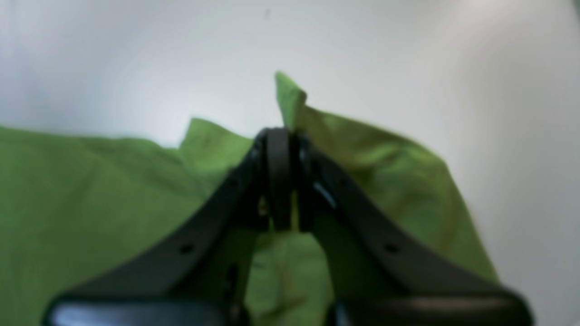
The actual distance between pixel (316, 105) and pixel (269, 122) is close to 4.0 cm.
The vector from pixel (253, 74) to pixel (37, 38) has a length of 23.3 cm.
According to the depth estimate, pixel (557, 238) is 15.0 cm from the camera.
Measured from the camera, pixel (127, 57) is 22.9 cm away.
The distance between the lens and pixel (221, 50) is 22.4 cm.
